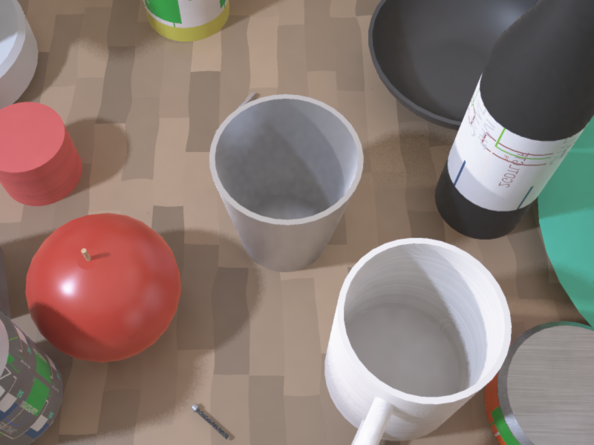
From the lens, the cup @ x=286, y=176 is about 44.0 cm away.
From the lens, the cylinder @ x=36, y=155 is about 41.8 cm away.
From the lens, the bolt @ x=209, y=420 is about 38.7 cm away.
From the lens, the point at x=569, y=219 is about 44.2 cm away.
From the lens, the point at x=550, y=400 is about 36.6 cm away.
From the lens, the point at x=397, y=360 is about 40.5 cm away.
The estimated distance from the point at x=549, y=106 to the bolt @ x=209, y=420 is 24.6 cm.
